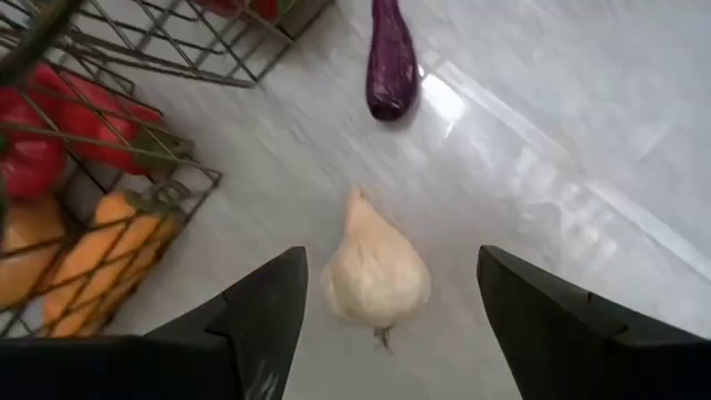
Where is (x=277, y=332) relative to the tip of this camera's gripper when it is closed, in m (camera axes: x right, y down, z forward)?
(-0.029, 0.010, -0.030)

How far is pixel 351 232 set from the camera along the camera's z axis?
0.570 ft

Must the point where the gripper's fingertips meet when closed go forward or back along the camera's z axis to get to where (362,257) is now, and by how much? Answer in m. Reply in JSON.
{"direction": "forward", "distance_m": 0.062}

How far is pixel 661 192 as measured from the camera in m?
0.161

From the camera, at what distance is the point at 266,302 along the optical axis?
0.072m

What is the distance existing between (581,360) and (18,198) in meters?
0.256

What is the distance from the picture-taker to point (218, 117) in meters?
0.206

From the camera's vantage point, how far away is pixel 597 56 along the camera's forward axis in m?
0.163

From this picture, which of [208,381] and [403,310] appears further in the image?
[403,310]

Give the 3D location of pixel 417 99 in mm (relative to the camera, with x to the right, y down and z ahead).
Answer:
(29, -52, 182)

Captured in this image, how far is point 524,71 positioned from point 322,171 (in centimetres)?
11.1

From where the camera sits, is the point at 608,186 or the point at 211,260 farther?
the point at 211,260

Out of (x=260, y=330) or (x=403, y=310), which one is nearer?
(x=260, y=330)

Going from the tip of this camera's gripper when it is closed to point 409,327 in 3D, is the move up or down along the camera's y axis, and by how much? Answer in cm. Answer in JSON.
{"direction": "down", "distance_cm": 4.7}

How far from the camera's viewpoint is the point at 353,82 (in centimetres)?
18.8

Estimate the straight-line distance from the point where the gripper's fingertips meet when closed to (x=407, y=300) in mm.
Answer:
70

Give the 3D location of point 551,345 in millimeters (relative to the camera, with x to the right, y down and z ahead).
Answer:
(38, 28, 72)

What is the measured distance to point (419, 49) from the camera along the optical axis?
180 mm

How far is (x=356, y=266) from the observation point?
17.0 centimetres

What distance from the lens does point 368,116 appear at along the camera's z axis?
18.8cm

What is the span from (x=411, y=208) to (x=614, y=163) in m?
0.096

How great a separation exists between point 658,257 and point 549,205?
5.2cm

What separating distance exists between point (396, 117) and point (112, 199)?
153 millimetres

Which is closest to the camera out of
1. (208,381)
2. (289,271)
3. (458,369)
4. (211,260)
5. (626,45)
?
(208,381)

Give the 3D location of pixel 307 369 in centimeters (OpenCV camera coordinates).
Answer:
(-3.0, 9.5, 20.5)

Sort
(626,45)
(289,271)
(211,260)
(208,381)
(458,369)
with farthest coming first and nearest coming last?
(211,260) → (458,369) → (626,45) → (289,271) → (208,381)

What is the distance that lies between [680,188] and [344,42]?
17.2 centimetres
